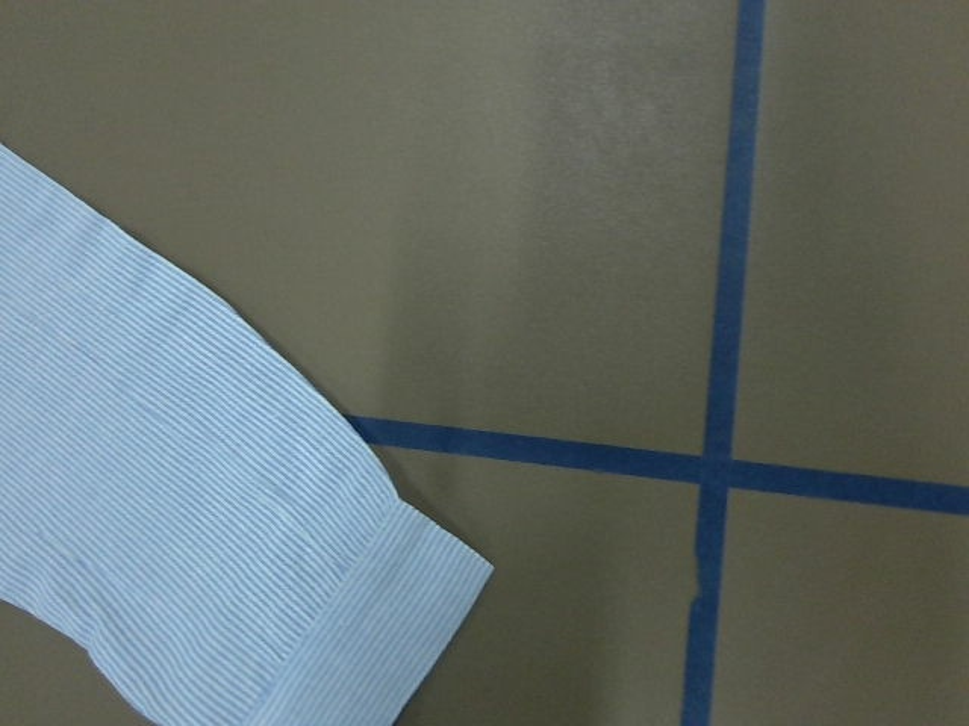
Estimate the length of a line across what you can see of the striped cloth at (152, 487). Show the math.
True size ≈ 13.9 cm
Edges: (44, 618), (268, 347)
Size in the image = √((268 − 44)² + (618 − 347)²) = 352 px
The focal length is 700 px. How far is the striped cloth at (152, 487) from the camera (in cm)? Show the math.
Depth = focal length × true size / size in the image = 700 × 13.9 / 352 = 27.6 cm
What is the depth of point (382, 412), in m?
0.27
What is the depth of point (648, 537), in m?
0.25
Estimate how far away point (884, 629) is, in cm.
23.9
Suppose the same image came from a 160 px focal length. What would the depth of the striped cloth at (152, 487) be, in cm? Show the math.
Depth = focal length × true size / size in the image = 160 × 13.9 / 352 = 6.3 cm
